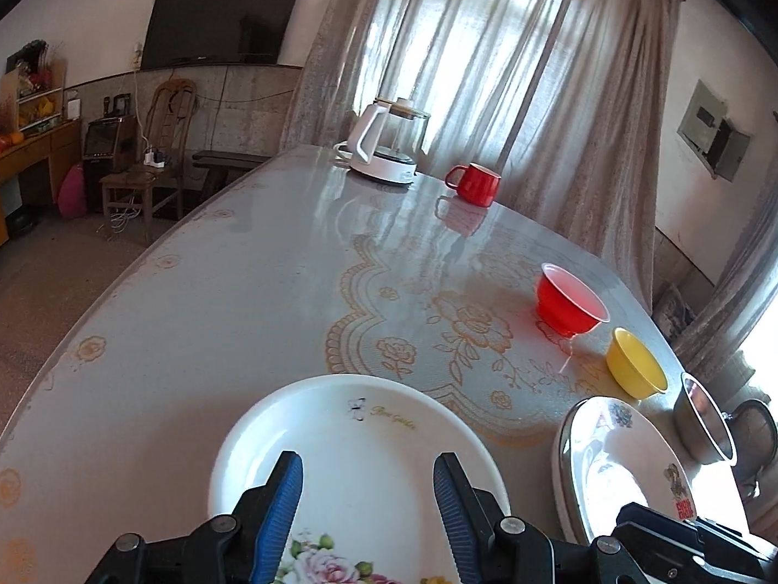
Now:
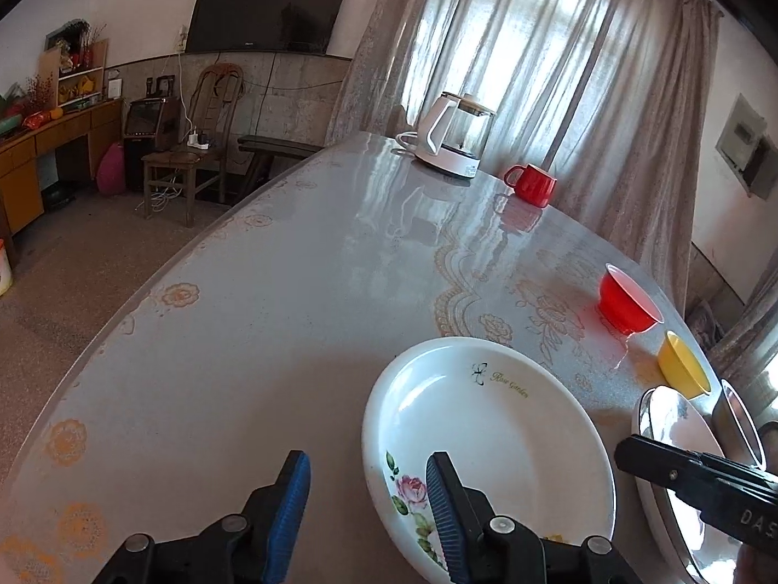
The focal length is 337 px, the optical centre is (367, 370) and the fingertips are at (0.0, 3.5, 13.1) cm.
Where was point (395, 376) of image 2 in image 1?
[250, 425]
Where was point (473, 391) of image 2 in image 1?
[350, 428]
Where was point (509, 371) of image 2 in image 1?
[392, 404]
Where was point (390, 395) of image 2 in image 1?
[243, 444]
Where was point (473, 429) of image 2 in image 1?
[348, 469]
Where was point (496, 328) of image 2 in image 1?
[396, 352]
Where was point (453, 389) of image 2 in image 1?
[326, 428]
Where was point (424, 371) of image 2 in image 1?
[291, 413]
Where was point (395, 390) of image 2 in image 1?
[252, 437]
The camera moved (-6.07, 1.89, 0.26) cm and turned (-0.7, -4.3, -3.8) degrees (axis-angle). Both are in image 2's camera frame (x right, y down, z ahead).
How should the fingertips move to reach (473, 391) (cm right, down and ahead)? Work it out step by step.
In image 1: (350, 428)
Lens distortion: small
Without the rotation = (350, 428) rotated by (0.7, 4.3, 3.8) degrees = (372, 423)
Disparity in x = 372 − 473 = -101 px
Pixels from centre = 372 − 367 = 5 px
Depth = (focal length × move right − pixels from centre × move ahead) / disparity = (337 × (-6.07) − 5 × 0.26) / (-101) = (-2045.59 − 1.3) / (-101) = -2046.89 / (-101) = 20.3 cm
Right of the camera ≈ 6.6 cm
Down from the camera ≈ 1.3 cm
Offset = (right, down, depth) − fingertips = (6.6, 1.3, 20.3) − (0.0, 3.5, 13.1) = (6.6, -2.2, 7.2) cm
Between the fingers? no
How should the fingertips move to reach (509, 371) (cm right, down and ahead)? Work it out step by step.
In image 1: (392, 404)
Lens distortion: too large to triangulate
Estimated depth ≈ 19.9 cm
Right of the camera ≈ 9.0 cm
Down from the camera ≈ 0.0 cm
Offset = (right, down, depth) − fingertips = (9.0, 0.0, 19.9) − (0.0, 3.5, 13.1) = (9.0, -3.5, 6.8) cm
Between the fingers? no
